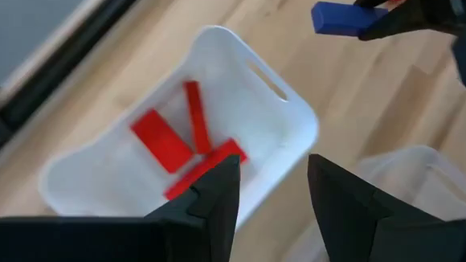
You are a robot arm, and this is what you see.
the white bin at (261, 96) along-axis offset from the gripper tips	20.1 cm.
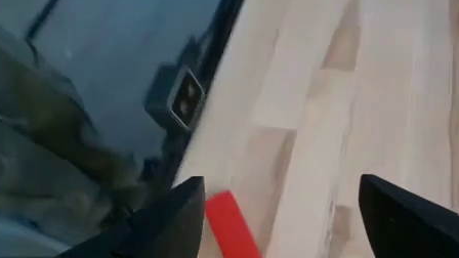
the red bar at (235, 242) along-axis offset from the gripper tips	11.2 cm.
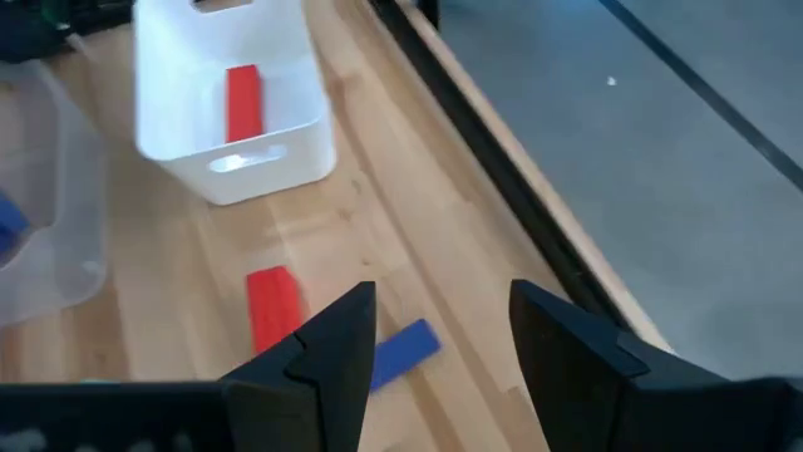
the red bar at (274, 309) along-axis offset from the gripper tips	15.1 cm.
